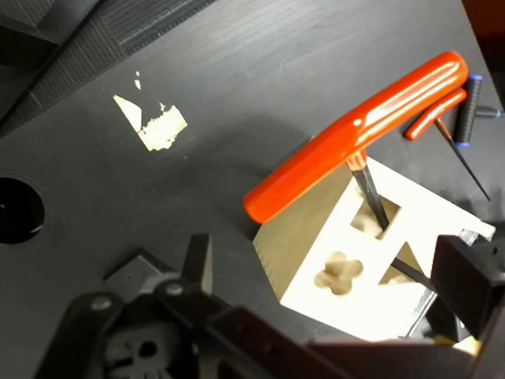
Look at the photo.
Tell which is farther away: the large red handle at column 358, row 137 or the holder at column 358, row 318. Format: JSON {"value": "holder"}
